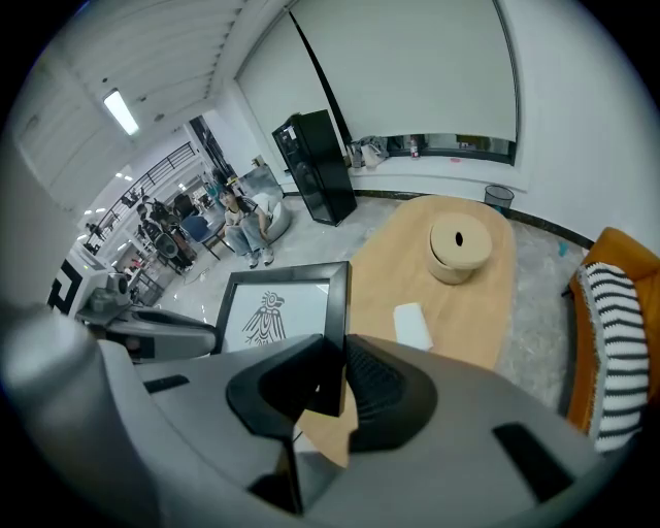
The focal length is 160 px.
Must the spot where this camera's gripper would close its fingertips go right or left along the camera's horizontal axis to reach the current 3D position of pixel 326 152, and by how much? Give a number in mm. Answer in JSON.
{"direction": "left", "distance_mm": 64}

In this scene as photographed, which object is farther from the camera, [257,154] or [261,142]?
[257,154]

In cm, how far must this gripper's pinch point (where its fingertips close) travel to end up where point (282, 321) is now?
4.2

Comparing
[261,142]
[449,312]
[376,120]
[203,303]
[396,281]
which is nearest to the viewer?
[449,312]

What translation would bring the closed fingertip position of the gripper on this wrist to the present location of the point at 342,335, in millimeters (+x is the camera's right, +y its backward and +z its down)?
(13, 1, 1)

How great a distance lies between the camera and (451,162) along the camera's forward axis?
3.425 ft

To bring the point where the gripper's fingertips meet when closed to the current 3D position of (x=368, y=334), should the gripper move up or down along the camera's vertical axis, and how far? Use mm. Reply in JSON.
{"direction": "down", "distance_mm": 131}

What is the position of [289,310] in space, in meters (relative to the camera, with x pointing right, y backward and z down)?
(-0.039, -0.126, 0.043)

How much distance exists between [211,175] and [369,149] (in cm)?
625.2

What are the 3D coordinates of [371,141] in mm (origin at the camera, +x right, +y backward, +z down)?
(369, -1298, -1176)

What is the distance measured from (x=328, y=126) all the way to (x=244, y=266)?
1.710 m

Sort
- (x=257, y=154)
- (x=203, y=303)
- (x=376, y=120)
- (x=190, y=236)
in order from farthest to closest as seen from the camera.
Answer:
(x=257, y=154) > (x=190, y=236) > (x=203, y=303) > (x=376, y=120)

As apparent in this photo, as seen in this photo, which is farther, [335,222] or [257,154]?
[257,154]

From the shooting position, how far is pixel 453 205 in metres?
0.562

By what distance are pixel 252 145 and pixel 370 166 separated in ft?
8.688

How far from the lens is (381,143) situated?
1.333 meters

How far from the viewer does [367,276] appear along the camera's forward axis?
479 mm

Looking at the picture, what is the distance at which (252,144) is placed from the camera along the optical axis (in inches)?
96.77

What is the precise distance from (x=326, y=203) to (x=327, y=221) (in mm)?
227

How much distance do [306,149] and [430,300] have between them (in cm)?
131.3

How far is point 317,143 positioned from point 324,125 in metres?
0.194

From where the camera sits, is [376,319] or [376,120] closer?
[376,319]

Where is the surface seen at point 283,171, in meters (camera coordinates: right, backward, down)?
(-1.072, -2.893, -1.849)

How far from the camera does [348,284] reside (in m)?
0.119

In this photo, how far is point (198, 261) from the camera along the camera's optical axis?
2561 mm

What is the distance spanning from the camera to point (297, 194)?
9.136ft

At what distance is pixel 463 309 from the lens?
1.007ft
